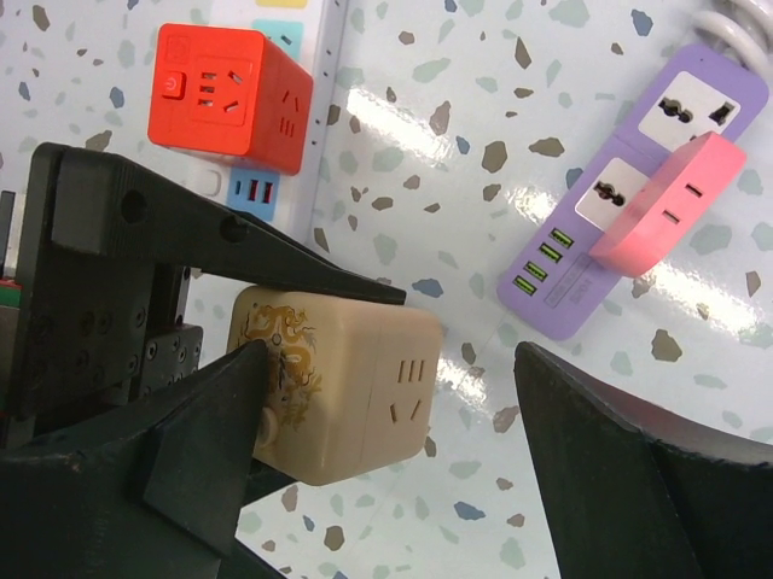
The forward offset of the purple power strip from the gripper's fingertips along the gripper's axis is 3 inches.
The forward offset of the plug at 704,165 from the gripper's fingertips along the gripper's axis is 3 inches.
Compared with the jaws, the purple power strip is off to the right.
Relative to the gripper, the beige cube adapter is on the left.
The plug at 704,165 lies to the gripper's right.
